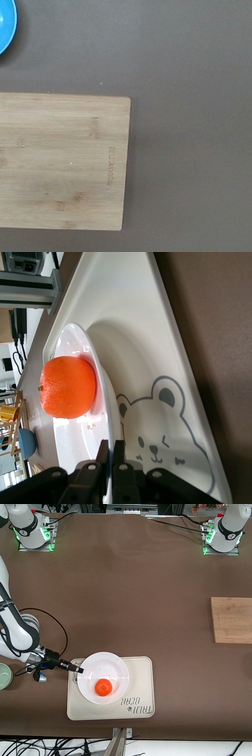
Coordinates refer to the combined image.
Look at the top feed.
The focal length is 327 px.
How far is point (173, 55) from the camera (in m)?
0.529
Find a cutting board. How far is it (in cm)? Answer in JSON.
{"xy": [51, 162], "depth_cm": 55.3}
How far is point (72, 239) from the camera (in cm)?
59.5
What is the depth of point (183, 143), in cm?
56.0
